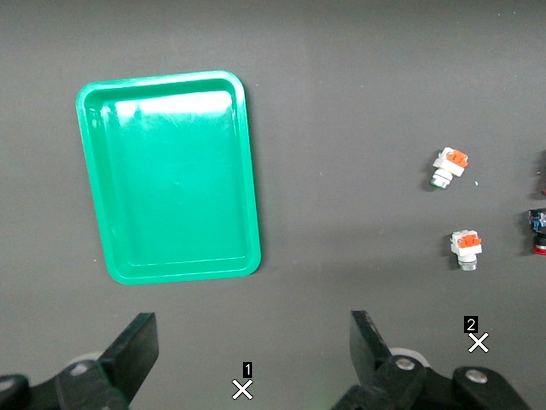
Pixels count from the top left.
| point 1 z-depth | 63 cm |
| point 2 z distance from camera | 61 cm |
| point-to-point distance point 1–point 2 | 45 cm |
